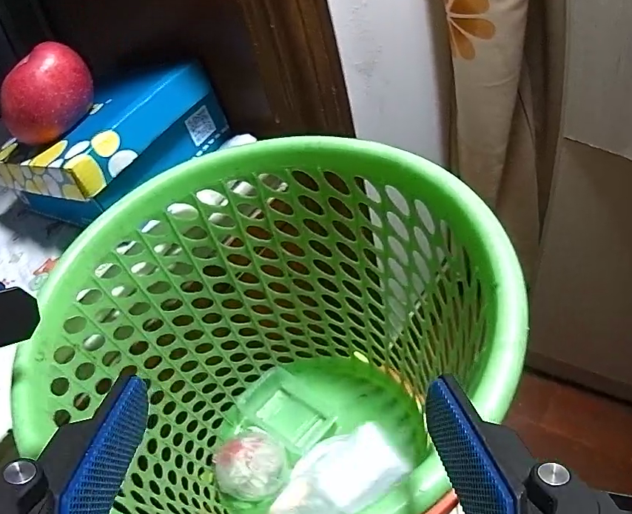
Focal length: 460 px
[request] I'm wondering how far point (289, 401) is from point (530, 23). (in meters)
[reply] Close to 0.604 m.
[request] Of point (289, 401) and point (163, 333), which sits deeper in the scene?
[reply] Point (289, 401) lies farther out.
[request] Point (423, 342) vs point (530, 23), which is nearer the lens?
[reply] That would be point (423, 342).
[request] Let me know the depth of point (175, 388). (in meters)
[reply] Maybe 0.355 m.
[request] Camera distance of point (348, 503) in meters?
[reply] The depth is 0.316 m.
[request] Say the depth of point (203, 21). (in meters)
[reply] That's 0.336 m.
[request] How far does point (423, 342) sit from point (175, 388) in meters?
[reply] Just about 0.203 m.
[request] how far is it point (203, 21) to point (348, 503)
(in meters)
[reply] About 0.404 m.
